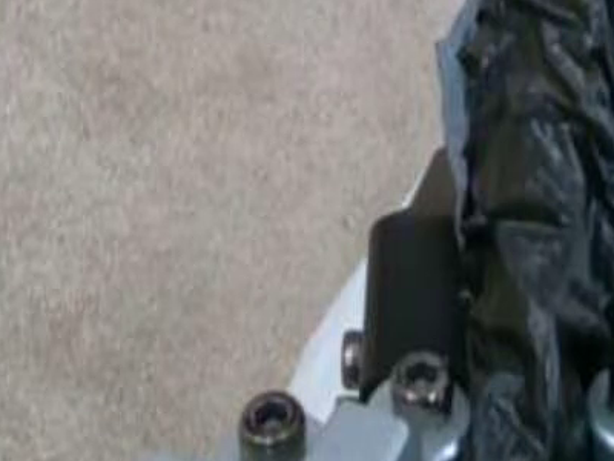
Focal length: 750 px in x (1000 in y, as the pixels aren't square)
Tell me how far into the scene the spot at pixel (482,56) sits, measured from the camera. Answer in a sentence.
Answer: In camera coordinates, the spot at pixel (482,56) has a depth of 0.101 meters.
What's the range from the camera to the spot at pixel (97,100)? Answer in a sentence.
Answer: The distance between the lens and the spot at pixel (97,100) is 0.557 meters.
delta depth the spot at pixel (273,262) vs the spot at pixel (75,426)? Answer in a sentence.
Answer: The camera's distance to the spot at pixel (273,262) is greater than its distance to the spot at pixel (75,426) by 0.100 meters.
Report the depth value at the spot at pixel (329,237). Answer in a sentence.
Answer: The spot at pixel (329,237) is at a depth of 0.603 meters.
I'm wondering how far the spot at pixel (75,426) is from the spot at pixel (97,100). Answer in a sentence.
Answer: A string stretched from the spot at pixel (97,100) to the spot at pixel (75,426) would measure 0.179 meters.
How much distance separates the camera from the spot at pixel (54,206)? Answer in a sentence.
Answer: The scene depth at the spot at pixel (54,206) is 0.516 meters.
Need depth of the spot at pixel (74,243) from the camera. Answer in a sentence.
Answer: The distance from the camera to the spot at pixel (74,243) comes out to 0.513 meters.
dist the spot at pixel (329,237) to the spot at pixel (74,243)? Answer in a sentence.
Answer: The distance from the spot at pixel (329,237) to the spot at pixel (74,243) is 0.191 meters.
